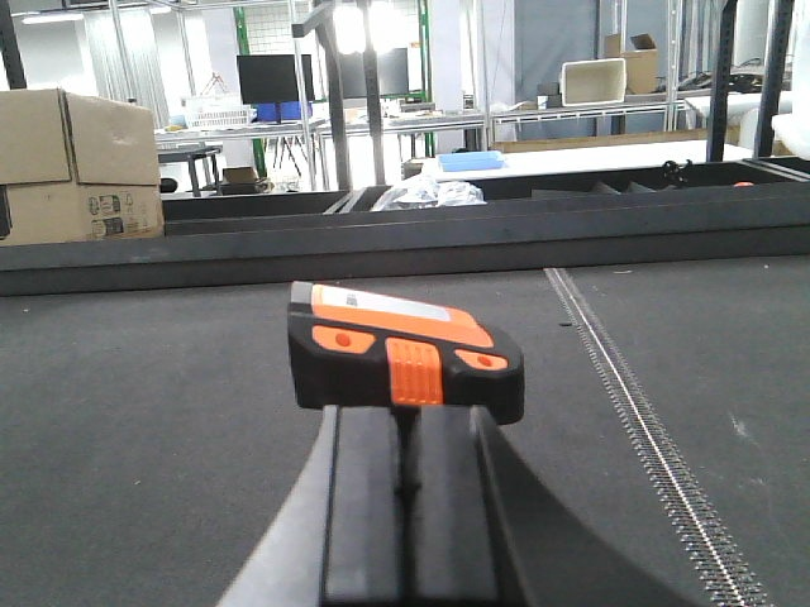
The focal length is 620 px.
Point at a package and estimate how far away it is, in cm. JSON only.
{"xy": [80, 176], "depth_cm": 93.2}
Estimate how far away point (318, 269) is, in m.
0.909
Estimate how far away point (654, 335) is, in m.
0.634
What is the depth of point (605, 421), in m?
0.491
